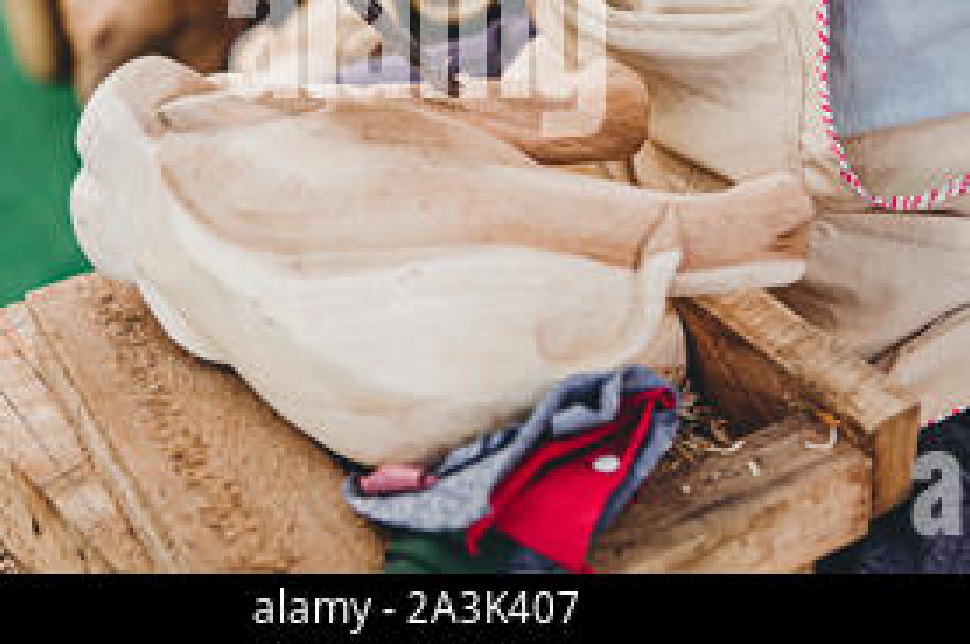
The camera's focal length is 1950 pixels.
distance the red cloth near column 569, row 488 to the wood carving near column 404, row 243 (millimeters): 121
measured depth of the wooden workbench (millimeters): 833
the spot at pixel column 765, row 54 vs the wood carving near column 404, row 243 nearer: wood carving near column 404, row 243
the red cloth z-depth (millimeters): 789
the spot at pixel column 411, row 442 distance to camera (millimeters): 825
